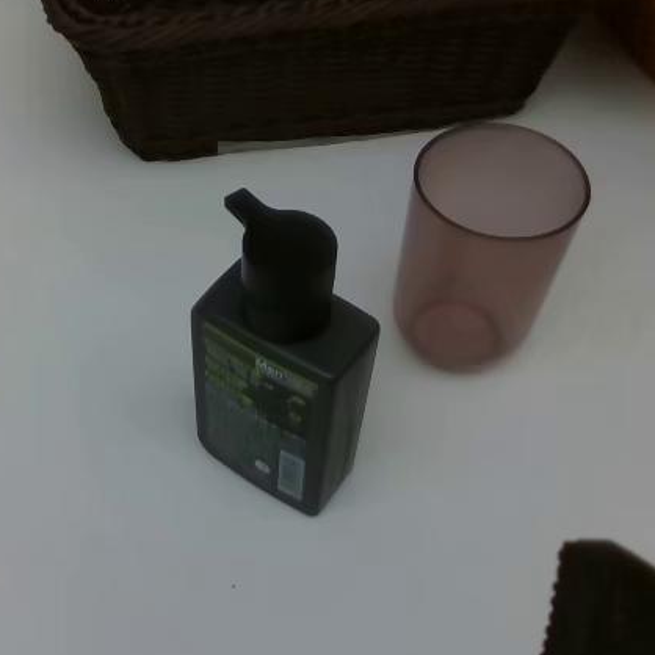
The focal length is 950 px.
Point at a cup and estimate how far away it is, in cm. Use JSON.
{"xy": [488, 246], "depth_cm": 36.2}
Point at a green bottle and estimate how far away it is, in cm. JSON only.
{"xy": [284, 378], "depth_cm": 33.0}
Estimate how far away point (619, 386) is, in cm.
43.8
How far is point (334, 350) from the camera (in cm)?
32.3
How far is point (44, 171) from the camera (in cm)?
53.8
